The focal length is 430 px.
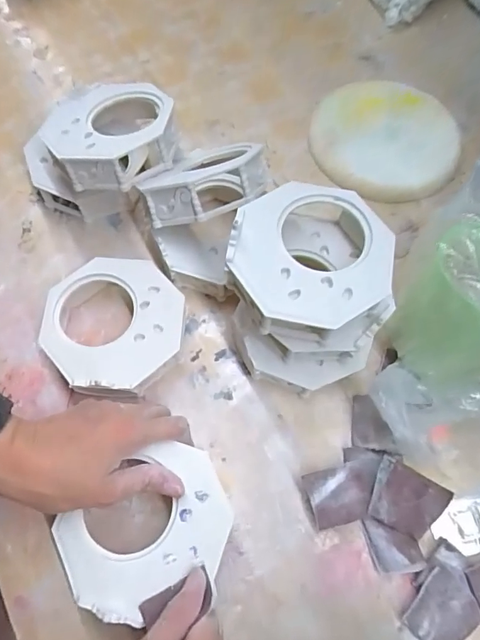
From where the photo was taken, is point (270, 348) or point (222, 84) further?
point (222, 84)

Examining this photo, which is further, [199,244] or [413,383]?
[199,244]

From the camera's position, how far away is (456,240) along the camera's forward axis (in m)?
0.307

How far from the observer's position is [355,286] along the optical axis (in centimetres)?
30.4

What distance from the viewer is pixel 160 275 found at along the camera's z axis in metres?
0.385

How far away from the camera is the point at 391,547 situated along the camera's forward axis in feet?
1.066

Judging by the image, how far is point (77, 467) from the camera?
0.284 meters

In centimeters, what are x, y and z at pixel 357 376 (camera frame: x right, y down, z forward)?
(10.6, 5.1, 38.9)

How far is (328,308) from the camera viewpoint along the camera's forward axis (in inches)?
11.72

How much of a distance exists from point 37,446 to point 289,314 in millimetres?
189

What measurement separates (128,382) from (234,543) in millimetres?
150

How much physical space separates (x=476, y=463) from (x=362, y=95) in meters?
0.409

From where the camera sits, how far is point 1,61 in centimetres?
52.3

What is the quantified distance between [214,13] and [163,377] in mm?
486

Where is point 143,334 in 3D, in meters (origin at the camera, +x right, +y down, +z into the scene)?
(-0.081, 0.012, 0.364)

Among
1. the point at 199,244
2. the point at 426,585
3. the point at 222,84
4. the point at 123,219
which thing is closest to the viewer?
the point at 426,585

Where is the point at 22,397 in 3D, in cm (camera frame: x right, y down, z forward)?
(-18.6, 6.7, 37.4)

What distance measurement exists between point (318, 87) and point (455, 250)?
32.0cm

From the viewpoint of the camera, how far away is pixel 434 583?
0.317m

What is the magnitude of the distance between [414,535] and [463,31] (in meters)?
0.624

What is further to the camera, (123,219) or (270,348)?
(123,219)

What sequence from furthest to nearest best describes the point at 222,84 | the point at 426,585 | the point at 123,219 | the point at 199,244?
the point at 222,84
the point at 123,219
the point at 199,244
the point at 426,585

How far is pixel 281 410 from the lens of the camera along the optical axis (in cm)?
37.7
